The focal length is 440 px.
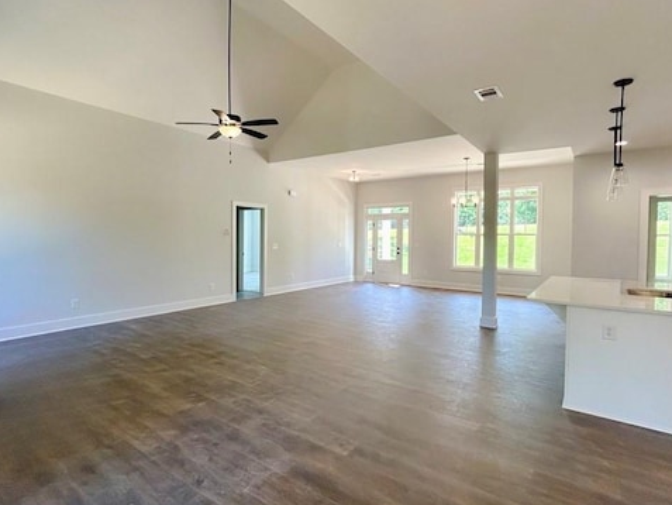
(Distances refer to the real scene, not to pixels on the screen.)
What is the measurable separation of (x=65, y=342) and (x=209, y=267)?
9.33 feet

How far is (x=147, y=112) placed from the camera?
21.4 ft

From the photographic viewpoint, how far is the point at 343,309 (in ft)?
25.0

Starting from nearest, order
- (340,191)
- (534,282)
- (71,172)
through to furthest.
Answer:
(71,172)
(534,282)
(340,191)

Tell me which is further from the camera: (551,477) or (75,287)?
(75,287)

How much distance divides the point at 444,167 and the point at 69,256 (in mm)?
7047

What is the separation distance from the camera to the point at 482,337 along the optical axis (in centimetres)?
570

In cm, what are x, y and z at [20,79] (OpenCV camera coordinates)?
(-385, -211, 524)

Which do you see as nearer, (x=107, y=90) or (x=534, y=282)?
(x=107, y=90)

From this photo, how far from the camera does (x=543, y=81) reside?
356 centimetres

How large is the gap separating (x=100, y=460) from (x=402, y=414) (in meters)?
2.16

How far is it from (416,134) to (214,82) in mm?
3146

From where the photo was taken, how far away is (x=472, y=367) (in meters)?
4.54

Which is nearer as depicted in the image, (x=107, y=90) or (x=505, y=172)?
(x=107, y=90)

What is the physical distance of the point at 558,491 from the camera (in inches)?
102

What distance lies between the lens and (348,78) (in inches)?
298

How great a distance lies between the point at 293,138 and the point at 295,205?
176 centimetres

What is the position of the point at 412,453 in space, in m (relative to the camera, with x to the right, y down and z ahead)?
(0.51, 1.34, 2.95)

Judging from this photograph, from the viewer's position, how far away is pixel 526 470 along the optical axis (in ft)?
9.10

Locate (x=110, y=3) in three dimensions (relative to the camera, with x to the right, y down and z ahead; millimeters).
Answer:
(-2472, -2727, 4718)

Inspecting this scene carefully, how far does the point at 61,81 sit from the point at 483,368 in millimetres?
6082

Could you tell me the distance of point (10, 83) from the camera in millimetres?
5232

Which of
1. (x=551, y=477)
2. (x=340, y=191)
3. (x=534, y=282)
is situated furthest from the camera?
(x=340, y=191)
